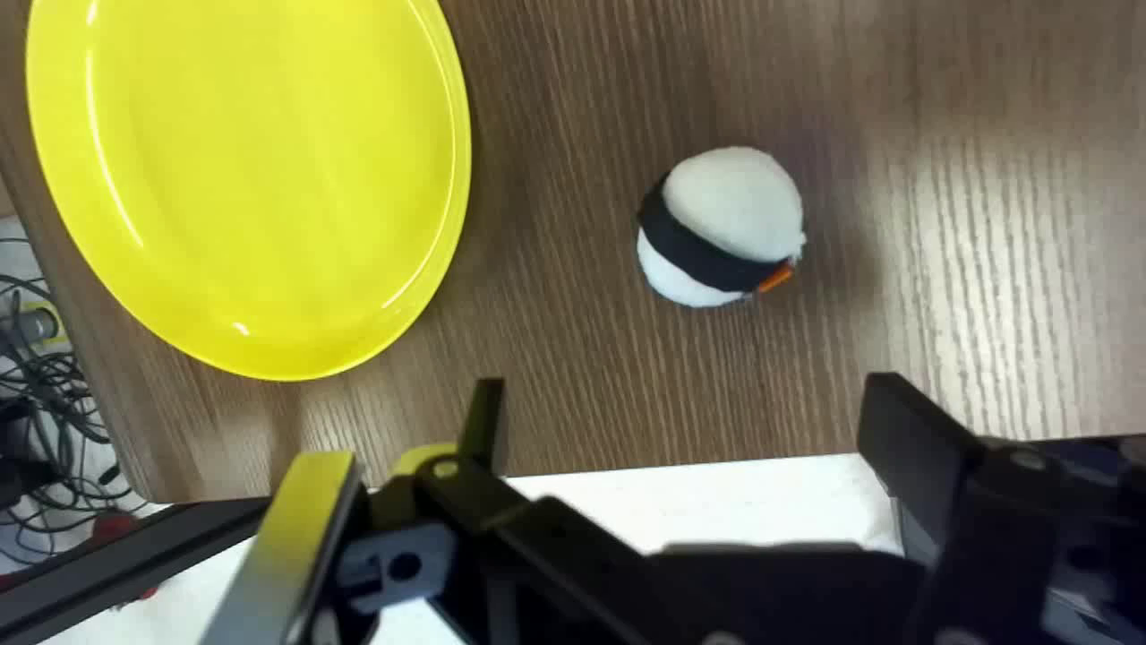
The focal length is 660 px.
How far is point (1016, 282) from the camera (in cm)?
19.8
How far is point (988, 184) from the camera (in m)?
0.193
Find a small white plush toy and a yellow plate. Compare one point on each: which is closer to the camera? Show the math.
Small white plush toy: pixel (722, 213), depth ≈ 18.2 cm
Yellow plate: pixel (252, 124), depth ≈ 25.5 cm
Depths: 18.2 < 25.5
Answer: small white plush toy
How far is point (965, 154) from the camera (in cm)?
19.2
